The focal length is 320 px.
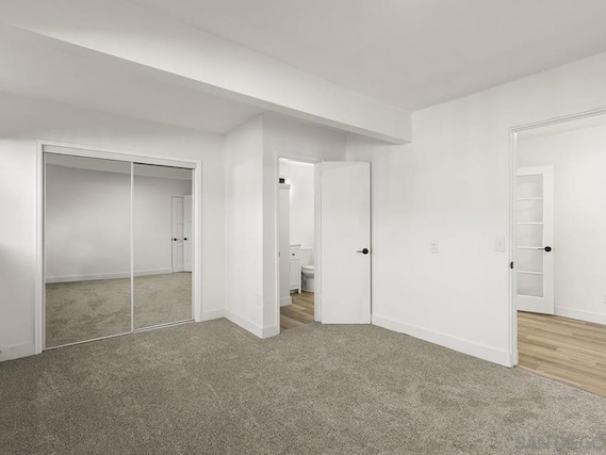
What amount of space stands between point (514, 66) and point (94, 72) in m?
3.43

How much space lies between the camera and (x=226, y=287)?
442 cm

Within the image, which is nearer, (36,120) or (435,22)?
(435,22)

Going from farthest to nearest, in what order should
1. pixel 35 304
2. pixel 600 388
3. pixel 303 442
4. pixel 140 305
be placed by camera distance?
1. pixel 140 305
2. pixel 35 304
3. pixel 600 388
4. pixel 303 442

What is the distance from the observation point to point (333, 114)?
2925 millimetres

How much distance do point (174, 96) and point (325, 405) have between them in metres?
3.02

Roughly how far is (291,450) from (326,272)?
243cm

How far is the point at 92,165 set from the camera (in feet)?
11.9

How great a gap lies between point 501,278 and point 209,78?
116 inches

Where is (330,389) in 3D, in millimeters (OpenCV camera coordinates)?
(216, 1241, 2466)

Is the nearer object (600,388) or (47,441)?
(47,441)

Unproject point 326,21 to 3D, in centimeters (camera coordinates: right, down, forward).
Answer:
(15, -131, 205)

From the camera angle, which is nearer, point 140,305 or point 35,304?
point 35,304

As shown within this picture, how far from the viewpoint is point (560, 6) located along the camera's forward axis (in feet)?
6.03

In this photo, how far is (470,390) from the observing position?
2.42 meters

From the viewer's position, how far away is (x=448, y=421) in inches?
80.6

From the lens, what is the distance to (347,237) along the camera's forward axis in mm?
4100

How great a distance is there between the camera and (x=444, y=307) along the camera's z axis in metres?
3.34

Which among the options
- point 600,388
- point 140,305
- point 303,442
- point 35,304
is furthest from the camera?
point 140,305

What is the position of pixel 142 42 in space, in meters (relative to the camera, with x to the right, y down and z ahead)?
(-0.94, -1.09, 1.91)

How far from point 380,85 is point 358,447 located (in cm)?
284

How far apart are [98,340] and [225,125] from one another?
285 centimetres

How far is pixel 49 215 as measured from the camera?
3332 mm
